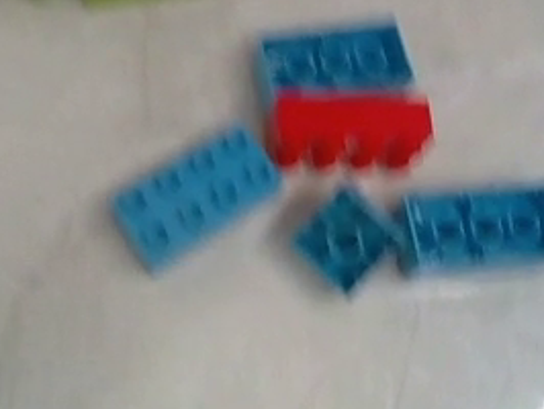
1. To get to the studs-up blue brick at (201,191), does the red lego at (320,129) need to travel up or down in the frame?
down
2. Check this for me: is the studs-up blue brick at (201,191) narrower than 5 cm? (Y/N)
Y.
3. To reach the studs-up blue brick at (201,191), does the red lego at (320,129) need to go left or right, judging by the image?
left
